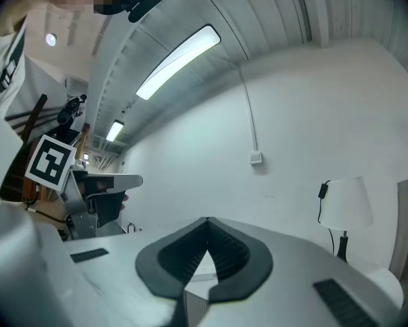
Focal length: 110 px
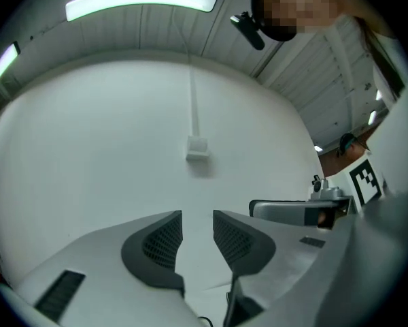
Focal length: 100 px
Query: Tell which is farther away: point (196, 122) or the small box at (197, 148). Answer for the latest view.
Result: point (196, 122)
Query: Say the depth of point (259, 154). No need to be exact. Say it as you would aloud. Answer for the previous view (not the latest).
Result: twenty-eight inches
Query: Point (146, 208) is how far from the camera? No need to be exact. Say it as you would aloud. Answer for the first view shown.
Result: sixty-three inches
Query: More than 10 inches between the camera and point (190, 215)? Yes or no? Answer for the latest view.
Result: yes
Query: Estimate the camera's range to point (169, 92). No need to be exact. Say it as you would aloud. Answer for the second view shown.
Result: nineteen inches
